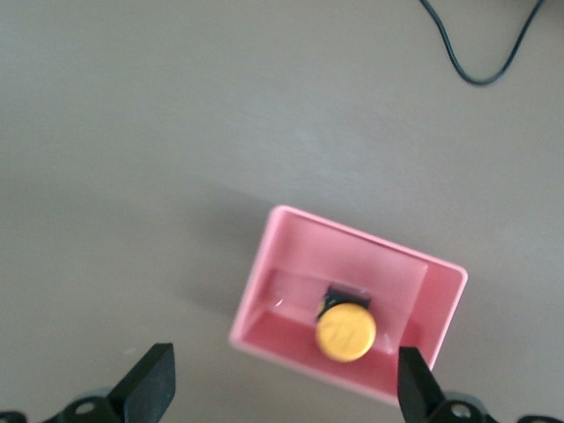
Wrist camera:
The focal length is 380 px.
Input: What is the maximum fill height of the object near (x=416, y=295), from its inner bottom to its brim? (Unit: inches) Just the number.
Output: 2.6
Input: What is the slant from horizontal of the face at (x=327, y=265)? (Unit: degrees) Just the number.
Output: 1
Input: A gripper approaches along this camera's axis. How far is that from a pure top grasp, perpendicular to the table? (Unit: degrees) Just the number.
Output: 8
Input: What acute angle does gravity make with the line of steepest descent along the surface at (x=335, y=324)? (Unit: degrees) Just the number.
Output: 85
